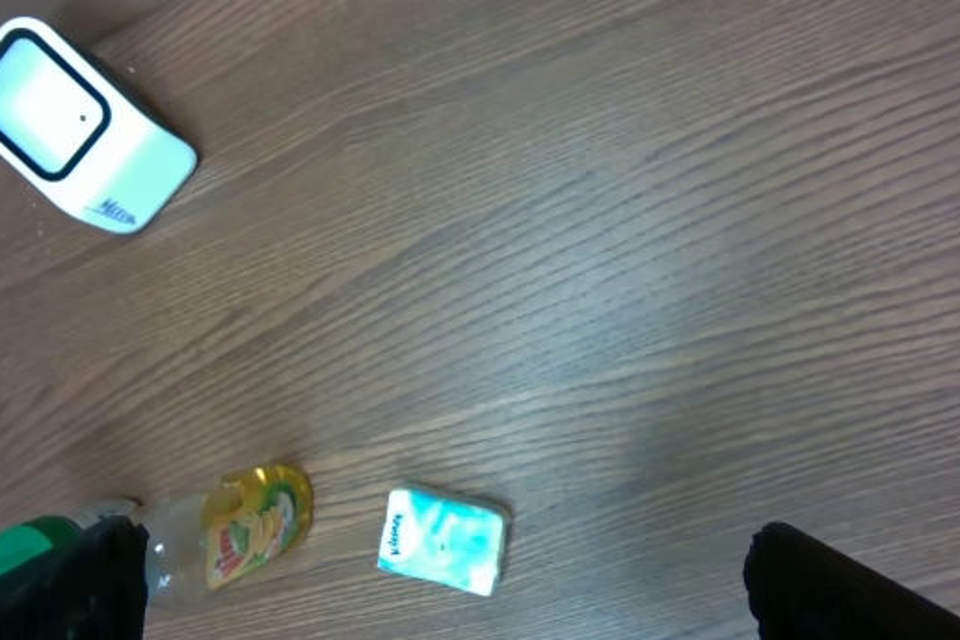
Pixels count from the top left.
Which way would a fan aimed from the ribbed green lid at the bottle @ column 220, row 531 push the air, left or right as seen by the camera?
Right

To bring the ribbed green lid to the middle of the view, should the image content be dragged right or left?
Right

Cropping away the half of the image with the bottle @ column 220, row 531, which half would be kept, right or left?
Right

